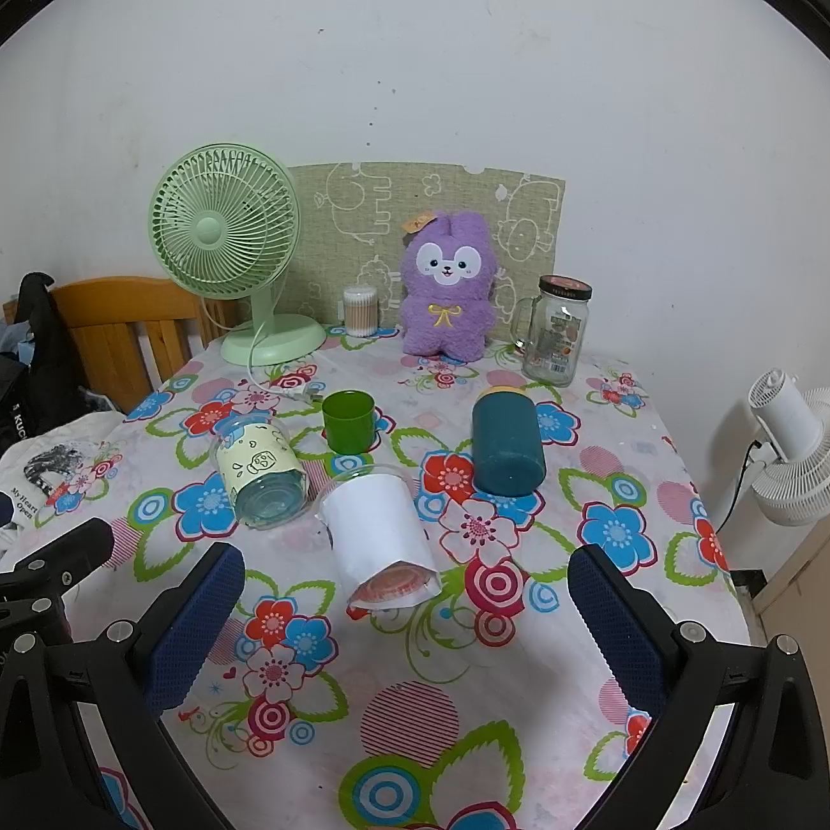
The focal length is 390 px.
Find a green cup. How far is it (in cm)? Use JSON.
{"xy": [342, 430], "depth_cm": 37.5}
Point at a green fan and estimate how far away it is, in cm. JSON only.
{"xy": [225, 223], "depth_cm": 38.6}
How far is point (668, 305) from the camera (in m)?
0.544
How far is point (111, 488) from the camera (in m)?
0.335
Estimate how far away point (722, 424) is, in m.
0.639
